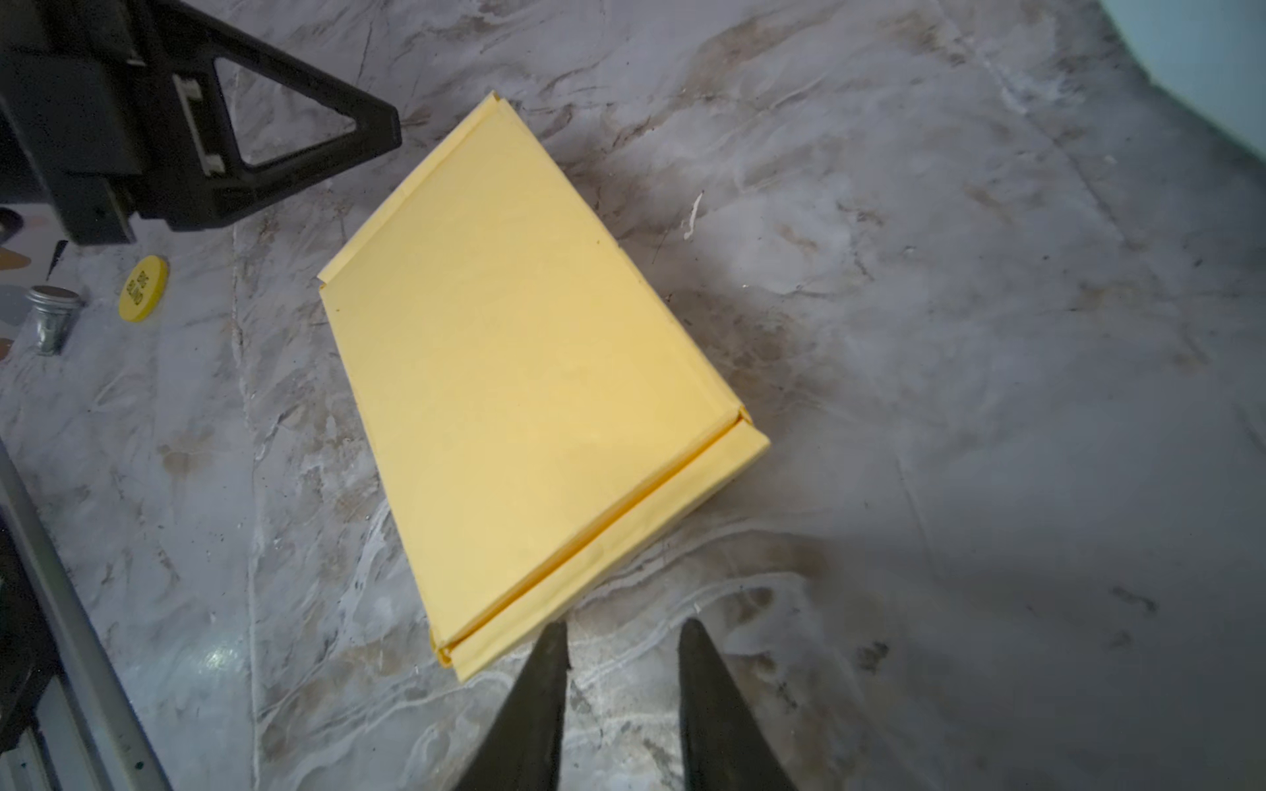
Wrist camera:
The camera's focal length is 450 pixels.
What's the yellow box's width, in cm? Just the number. 10.1
